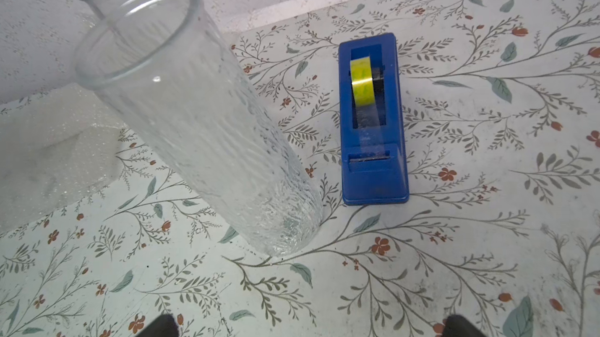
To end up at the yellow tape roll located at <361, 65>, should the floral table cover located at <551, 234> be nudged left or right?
Left.
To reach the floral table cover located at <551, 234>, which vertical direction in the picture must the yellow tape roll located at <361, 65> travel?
Down.
